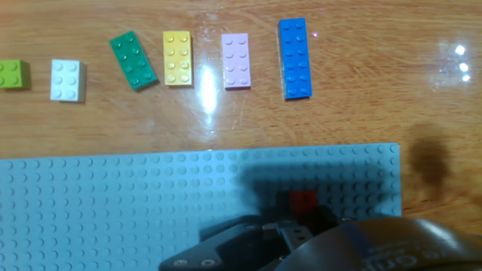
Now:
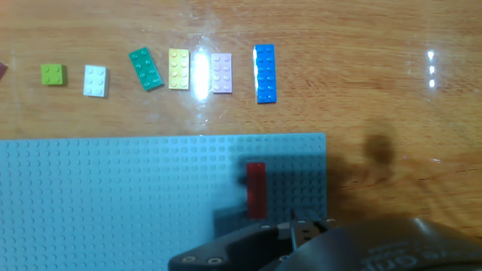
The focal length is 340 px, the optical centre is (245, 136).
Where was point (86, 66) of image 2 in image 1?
[54, 61]
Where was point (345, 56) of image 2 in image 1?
[400, 30]
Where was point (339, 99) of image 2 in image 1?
[395, 89]
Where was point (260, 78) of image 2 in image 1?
[288, 65]
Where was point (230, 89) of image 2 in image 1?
[249, 83]
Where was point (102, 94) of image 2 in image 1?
[75, 97]
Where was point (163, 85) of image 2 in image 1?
[158, 81]
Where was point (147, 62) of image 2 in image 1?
[134, 50]
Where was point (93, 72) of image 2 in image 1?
[63, 68]
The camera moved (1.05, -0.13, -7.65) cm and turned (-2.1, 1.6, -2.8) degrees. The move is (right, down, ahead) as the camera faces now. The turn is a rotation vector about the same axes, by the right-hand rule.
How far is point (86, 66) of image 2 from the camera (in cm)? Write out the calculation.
Match in image 1: (54, 61)
Lens distortion: small
With the camera's turn undone = (54, 61) rotated by (2.1, -1.6, 2.8) degrees = (44, 37)
Disparity in x = 44 − 86 = -42 px
Pixels from centre = 44 − 245 = -201 px
Depth = (focal length × move right − pixels from centre × move ahead) ÷ disparity = (340 × 1.05 − (-201) × (-7.65)) ÷ (-42) = (357 − 1537.65) ÷ (-42) = -1180.65 ÷ (-42) = 28.1 cm
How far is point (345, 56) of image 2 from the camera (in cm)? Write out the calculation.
Match in image 1: (400, 30)
Lens distortion: small
With the camera's turn undone = (400, 30) rotated by (2.1, -1.6, 2.8) degrees = (396, 25)
Disparity in x = 396 − 345 = 51 px
Pixels from centre = 396 − 245 = 151 px
Depth = (focal length × move right − pixels from centre × move ahead) ÷ disparity = (340 × 1.05 − 151 × (-7.65)) ÷ 51 = (357 − (-1155.15)) ÷ 51 = 1512.15 ÷ 51 = 29.7 cm
